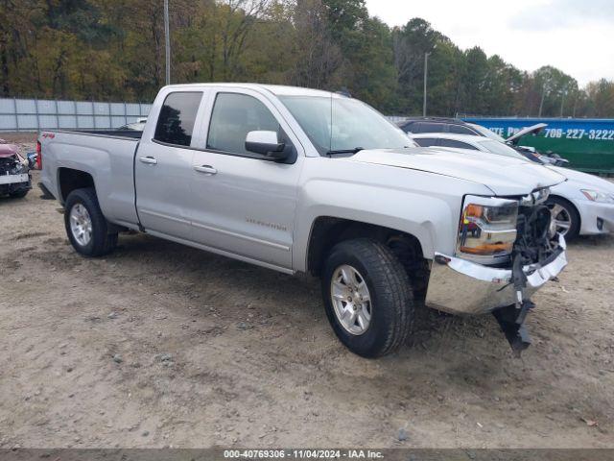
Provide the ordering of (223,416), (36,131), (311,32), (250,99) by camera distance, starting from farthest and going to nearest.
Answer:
(311,32) → (36,131) → (250,99) → (223,416)

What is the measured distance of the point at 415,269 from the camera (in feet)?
13.7

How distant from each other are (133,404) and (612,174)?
53.4 ft

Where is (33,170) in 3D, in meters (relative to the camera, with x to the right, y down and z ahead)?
(-7.56, -1.66, 15.38)

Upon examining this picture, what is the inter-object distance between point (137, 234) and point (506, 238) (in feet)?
18.7

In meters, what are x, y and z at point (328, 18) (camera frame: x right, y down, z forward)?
(2.56, -25.07, 66.00)

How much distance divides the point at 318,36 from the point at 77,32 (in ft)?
74.6

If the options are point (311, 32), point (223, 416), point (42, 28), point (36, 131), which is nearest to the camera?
point (223, 416)

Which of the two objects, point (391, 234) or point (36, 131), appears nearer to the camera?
point (391, 234)

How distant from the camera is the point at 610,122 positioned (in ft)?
51.2

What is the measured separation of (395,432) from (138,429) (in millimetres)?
1501

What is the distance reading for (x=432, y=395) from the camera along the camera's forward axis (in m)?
3.69

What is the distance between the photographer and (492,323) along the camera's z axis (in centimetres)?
486

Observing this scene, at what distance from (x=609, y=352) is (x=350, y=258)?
7.29ft

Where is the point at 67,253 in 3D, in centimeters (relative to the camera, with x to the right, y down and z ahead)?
(-297, 28, 691)

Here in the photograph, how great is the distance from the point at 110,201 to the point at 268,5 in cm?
5330

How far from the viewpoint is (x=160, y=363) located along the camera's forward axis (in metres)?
4.02

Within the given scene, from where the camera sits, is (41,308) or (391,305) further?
(41,308)

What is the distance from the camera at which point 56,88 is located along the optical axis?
152 feet

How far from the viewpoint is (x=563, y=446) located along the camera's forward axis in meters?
3.18

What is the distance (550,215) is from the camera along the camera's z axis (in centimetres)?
409

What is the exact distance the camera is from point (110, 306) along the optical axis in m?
5.09

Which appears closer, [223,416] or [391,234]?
[223,416]
